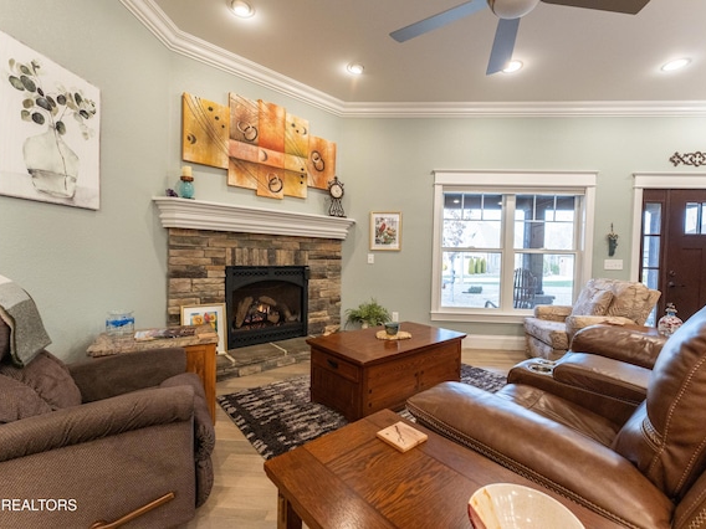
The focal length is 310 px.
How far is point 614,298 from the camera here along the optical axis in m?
2.86

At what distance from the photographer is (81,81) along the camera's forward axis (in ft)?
6.43

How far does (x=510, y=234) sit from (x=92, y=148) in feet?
13.1

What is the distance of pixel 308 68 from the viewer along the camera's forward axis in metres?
3.09

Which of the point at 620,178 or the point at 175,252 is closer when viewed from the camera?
the point at 175,252

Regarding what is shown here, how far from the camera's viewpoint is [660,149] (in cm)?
338

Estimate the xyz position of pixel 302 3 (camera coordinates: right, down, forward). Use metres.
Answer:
(-0.36, -1.89, 2.26)

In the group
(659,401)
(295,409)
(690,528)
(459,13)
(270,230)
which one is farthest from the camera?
(270,230)

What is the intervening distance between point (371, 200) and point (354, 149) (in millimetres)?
655

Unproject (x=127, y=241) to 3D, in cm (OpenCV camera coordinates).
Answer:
(-166, -17, 235)

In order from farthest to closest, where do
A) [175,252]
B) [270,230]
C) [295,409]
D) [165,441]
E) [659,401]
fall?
[270,230]
[175,252]
[295,409]
[165,441]
[659,401]

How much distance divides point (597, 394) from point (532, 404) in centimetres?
27

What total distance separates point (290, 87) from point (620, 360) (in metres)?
3.62

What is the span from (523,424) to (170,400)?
120 cm

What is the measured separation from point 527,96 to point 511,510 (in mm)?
3979

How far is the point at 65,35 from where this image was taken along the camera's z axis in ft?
6.12

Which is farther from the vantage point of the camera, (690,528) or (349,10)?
(349,10)

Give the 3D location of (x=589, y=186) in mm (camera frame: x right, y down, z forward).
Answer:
(2733, -895, 3468)

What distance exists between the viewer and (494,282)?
12.6ft

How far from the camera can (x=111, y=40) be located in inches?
85.2

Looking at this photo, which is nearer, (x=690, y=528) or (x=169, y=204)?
(x=690, y=528)

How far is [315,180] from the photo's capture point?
3617 mm

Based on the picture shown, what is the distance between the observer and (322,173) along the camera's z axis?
3672mm
